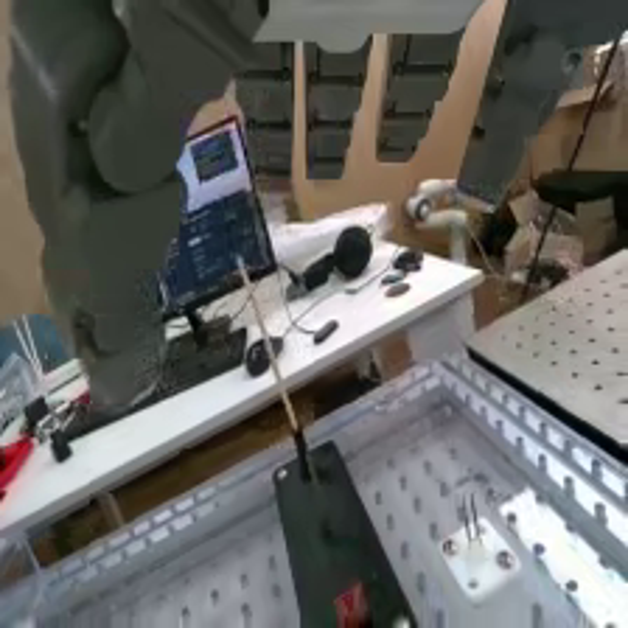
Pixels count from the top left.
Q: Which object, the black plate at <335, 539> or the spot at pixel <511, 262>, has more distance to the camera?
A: The spot at pixel <511, 262>
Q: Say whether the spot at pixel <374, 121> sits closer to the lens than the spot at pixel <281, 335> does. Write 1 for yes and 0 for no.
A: 0
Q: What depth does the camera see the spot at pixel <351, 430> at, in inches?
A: 16.5 inches
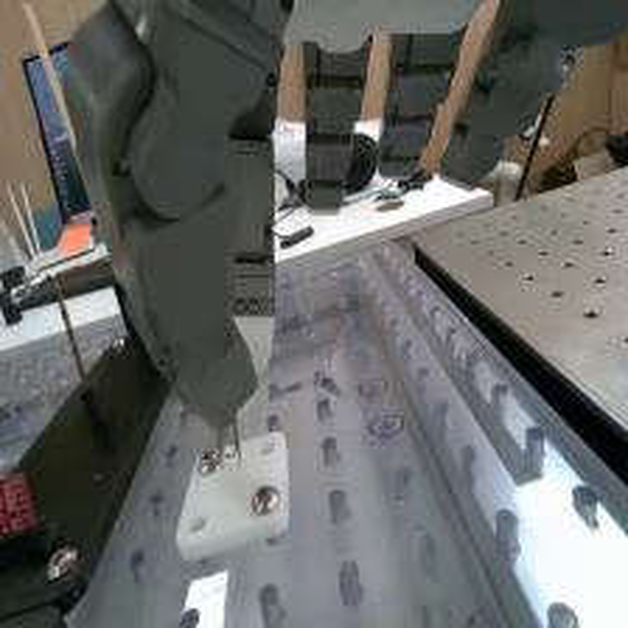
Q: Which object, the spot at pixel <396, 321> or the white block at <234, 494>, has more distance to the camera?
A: The spot at pixel <396, 321>
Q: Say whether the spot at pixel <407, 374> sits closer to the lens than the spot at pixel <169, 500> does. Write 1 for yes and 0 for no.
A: 0
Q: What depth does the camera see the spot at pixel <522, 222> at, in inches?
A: 12.4 inches
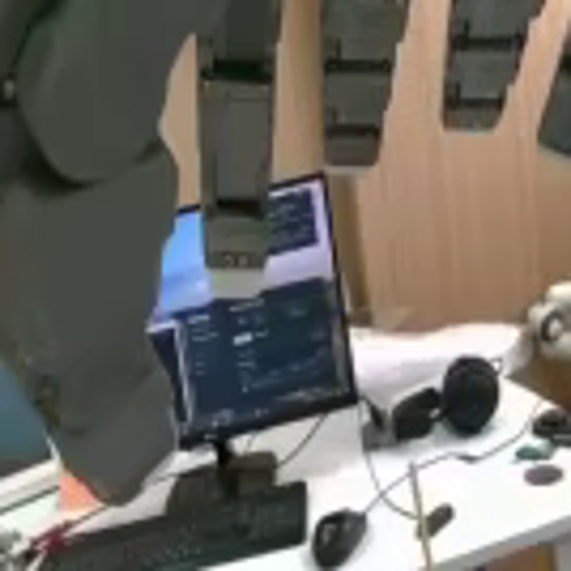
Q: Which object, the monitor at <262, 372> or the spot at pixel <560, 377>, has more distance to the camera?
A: The spot at pixel <560, 377>
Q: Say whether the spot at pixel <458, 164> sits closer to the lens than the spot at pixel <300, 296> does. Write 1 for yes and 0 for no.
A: 0
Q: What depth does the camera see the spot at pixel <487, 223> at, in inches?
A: 103.1 inches
